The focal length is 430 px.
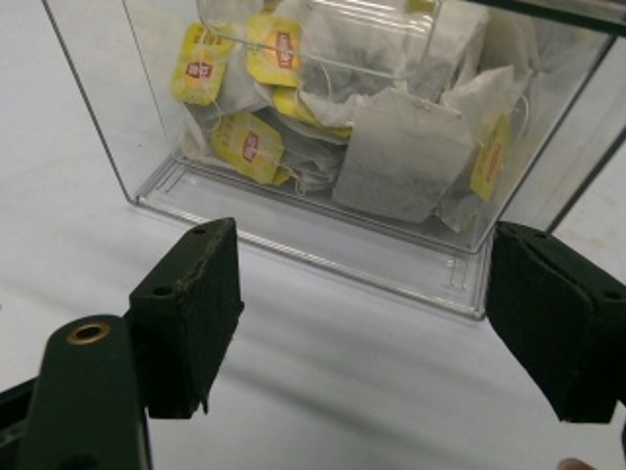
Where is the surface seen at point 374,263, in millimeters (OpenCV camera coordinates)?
(26, 12, 176)

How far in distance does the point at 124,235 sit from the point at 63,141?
0.236 ft

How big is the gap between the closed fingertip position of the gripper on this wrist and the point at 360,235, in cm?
7.3

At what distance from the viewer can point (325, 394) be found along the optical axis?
143mm

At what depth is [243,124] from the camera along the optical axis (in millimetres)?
167

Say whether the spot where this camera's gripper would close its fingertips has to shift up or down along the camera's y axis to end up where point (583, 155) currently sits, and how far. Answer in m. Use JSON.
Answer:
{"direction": "up", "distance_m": 0.026}

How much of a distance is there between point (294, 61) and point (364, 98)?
0.093ft

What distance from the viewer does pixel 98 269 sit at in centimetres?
16.8

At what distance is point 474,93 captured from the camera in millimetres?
131

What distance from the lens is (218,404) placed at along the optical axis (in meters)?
0.140

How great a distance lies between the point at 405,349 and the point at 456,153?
0.234 feet

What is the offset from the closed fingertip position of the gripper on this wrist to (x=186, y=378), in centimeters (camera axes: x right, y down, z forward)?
(-3.4, 1.7, -4.1)

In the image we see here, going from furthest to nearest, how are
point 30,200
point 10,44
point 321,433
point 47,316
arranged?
point 10,44 > point 30,200 > point 47,316 > point 321,433

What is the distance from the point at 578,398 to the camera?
0.070 meters

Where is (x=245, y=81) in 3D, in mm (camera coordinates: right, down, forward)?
(-24, -56, 156)

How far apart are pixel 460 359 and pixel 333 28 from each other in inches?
4.85

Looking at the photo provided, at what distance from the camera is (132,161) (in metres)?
0.179

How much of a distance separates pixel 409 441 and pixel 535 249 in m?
0.083

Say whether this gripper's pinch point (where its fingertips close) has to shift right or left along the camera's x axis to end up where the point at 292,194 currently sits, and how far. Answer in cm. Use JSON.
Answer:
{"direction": "left", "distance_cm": 2.2}

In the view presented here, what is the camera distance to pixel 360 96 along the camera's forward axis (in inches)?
5.57

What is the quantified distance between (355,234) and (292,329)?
0.171 feet

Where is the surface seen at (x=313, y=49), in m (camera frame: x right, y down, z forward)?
(0.001, -0.063, 0.143)

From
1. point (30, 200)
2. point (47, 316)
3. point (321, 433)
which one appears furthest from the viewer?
point (30, 200)

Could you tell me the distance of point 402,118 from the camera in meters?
0.138

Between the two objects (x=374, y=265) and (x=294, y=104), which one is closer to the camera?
(x=294, y=104)

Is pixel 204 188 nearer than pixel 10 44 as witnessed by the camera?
Yes

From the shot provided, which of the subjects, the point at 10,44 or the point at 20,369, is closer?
the point at 20,369
